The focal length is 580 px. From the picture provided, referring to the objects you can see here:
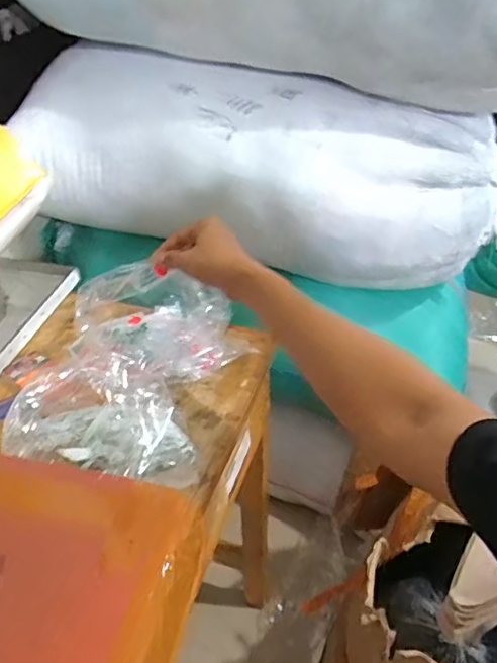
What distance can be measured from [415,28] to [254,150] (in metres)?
0.277

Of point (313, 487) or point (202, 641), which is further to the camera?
point (313, 487)

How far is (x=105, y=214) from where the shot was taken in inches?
41.08

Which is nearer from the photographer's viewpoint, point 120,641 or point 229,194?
point 120,641

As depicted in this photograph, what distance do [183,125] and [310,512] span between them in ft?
3.101

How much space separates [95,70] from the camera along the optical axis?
956 millimetres

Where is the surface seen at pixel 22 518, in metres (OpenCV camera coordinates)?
(-0.165, 0.137, 0.413)

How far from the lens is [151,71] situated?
3.145 ft

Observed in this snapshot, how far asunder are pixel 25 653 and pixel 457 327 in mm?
1004

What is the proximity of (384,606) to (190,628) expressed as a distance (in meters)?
0.550

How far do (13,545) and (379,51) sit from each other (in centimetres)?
80.2

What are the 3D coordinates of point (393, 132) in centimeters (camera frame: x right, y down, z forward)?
(22.3, -30.6, 90.0)

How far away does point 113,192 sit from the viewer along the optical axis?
3.286 feet

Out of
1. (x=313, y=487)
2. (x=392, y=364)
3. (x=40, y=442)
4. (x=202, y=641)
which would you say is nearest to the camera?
(x=392, y=364)

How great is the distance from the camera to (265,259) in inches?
41.25

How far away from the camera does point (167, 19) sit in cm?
91.7

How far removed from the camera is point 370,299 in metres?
1.158

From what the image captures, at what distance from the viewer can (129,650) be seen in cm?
38.0

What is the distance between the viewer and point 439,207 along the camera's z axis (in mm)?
932

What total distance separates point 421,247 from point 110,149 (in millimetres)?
539

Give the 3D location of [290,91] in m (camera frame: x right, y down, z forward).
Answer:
(0.067, -0.386, 0.934)

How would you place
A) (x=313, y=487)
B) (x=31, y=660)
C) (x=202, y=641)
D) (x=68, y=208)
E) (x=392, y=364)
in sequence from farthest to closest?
1. (x=313, y=487)
2. (x=202, y=641)
3. (x=68, y=208)
4. (x=392, y=364)
5. (x=31, y=660)
